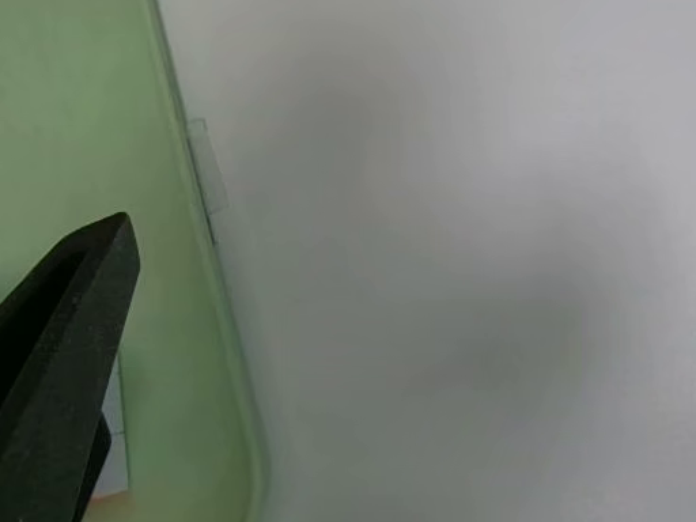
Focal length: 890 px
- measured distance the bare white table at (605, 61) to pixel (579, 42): 9 mm
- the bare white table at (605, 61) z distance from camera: 249 mm
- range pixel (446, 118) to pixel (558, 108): 33 mm
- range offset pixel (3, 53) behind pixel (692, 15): 68 mm
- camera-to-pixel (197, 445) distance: 275 mm
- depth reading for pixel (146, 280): 286 mm
